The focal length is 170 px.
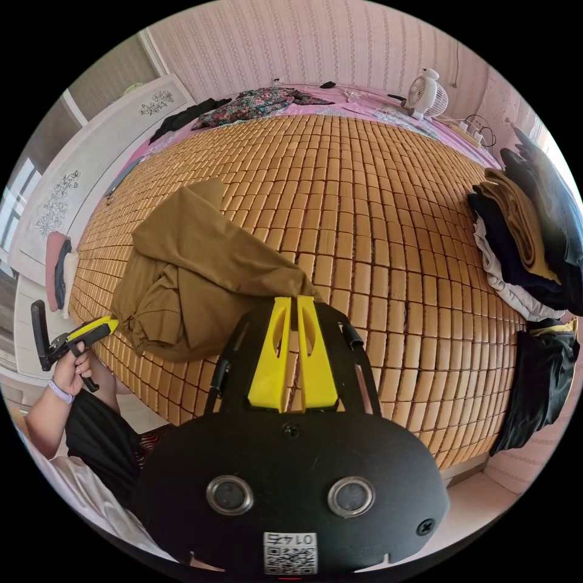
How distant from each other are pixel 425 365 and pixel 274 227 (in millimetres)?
264

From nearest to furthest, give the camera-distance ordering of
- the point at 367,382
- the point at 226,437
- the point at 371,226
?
the point at 226,437, the point at 367,382, the point at 371,226

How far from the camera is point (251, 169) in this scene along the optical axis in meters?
0.285

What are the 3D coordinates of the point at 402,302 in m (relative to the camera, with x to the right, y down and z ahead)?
(0.133, 0.006, 0.176)

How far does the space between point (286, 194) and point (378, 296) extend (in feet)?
0.682

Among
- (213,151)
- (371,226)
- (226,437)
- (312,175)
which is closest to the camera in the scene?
(226,437)

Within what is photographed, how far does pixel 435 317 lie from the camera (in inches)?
6.46

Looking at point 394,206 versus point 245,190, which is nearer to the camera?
point 394,206

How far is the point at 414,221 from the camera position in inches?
8.03

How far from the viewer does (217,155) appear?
332 millimetres

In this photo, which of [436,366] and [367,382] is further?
[436,366]

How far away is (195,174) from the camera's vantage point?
0.318 m

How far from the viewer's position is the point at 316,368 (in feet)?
0.227

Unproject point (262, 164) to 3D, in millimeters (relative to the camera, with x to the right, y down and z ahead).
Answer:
(-57, -269, 284)

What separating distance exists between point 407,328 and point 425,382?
7.0 centimetres

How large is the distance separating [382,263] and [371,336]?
9.1 cm

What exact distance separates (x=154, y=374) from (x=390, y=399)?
1.032 ft

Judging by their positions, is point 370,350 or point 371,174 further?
point 371,174

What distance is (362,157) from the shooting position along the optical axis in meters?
0.259

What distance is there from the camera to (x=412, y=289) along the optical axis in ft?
0.584

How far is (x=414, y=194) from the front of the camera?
0.219m

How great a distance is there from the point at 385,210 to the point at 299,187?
143mm

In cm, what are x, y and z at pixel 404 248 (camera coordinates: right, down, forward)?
(15.4, -6.6, 19.4)
